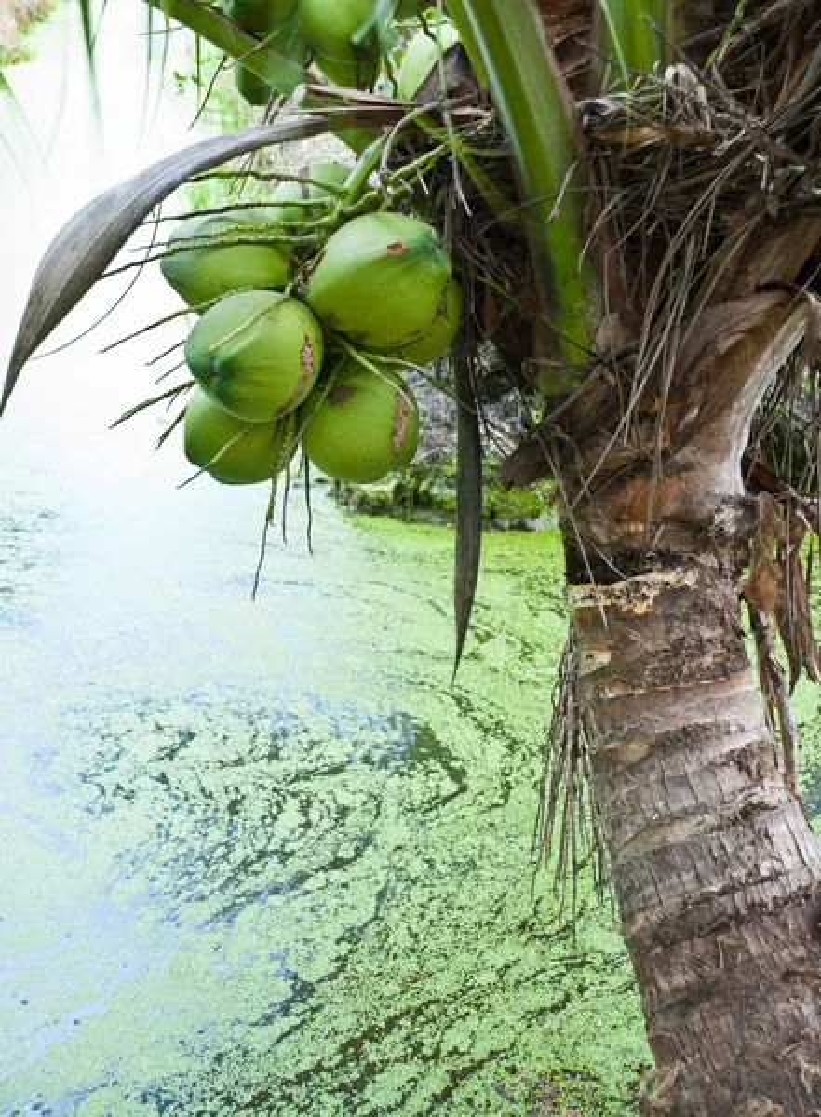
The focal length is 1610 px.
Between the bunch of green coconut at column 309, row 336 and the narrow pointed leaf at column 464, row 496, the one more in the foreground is the bunch of green coconut.
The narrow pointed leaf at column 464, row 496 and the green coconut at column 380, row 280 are 63 centimeters apart.
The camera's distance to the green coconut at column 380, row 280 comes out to 220 centimeters.
